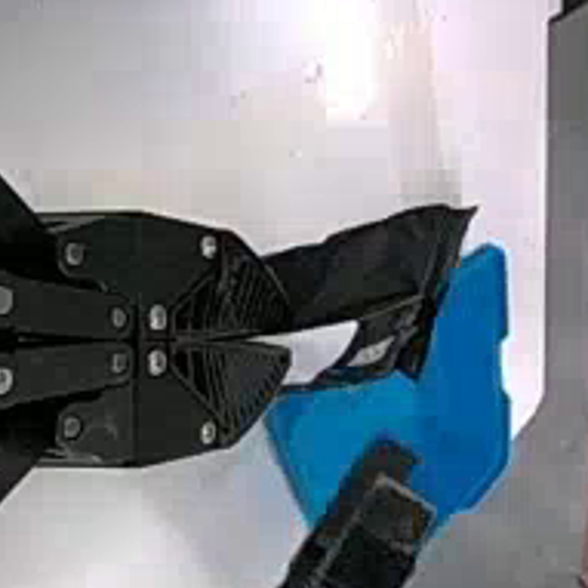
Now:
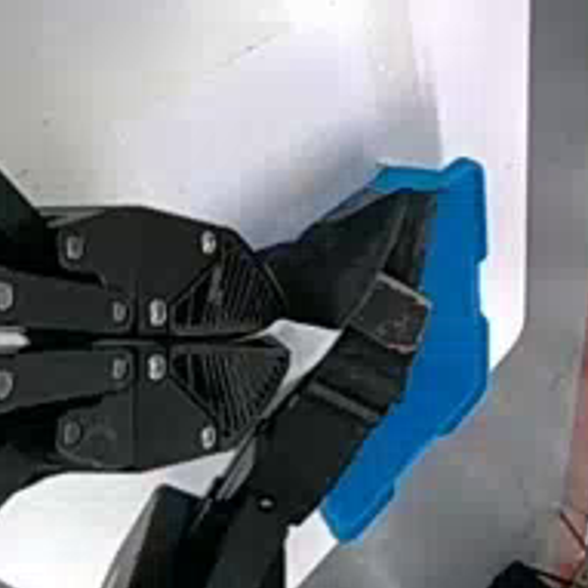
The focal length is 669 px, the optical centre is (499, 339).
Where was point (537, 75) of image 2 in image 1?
[551, 148]
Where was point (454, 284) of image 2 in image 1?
[476, 363]
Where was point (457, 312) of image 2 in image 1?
[479, 387]
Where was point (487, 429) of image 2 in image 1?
[505, 494]
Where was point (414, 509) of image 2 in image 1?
[431, 577]
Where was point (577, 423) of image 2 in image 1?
out of view
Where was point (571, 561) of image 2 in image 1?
out of view
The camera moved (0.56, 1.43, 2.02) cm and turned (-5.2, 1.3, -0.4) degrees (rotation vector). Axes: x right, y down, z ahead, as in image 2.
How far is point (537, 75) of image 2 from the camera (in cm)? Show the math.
Same point in image 1: (551, 148)
Lens distortion: small
Without the rotation = (551, 148) rotated by (5.2, -1.3, 0.4) degrees = (539, 81)
Parallax in y = 81 - 75 = 6 px, too small to triangulate
Estimated depth ≈ 218.6 cm
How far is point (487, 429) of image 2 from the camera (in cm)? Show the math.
Same point in image 1: (505, 494)
Lens distortion: small
Without the rotation = (505, 494) rotated by (5.2, -1.3, 0.4) degrees = (489, 431)
Parallax in x = 489 - 487 = 2 px, too small to triangulate
Estimated depth ≈ 328.7 cm
